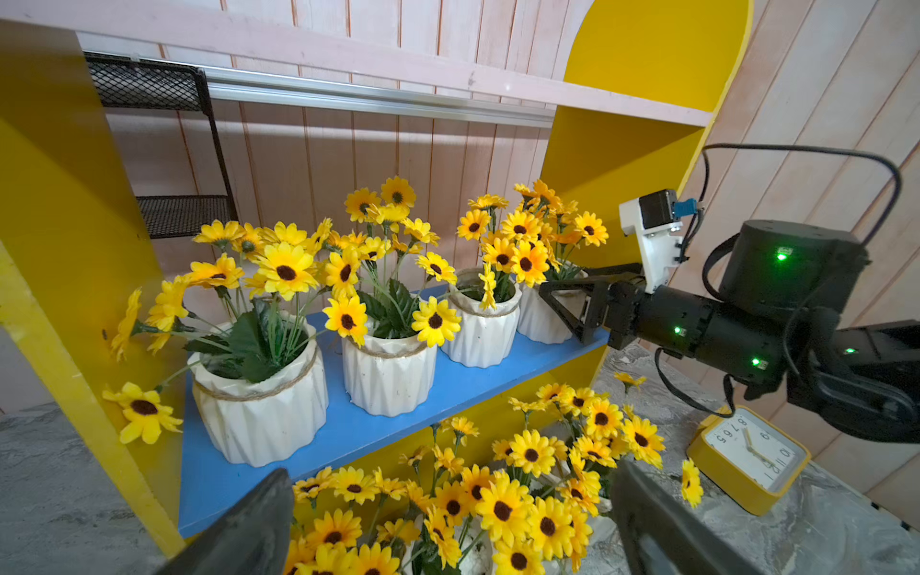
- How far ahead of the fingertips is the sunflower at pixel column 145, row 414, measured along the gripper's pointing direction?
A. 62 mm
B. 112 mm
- A.
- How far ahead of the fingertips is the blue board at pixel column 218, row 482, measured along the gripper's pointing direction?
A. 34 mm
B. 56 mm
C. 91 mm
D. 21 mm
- C.
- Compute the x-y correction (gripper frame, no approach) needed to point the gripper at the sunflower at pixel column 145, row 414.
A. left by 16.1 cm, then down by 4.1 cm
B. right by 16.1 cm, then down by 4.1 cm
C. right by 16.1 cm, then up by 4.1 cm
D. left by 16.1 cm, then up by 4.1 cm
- A.
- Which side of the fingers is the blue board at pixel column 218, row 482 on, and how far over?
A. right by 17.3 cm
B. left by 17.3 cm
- B.
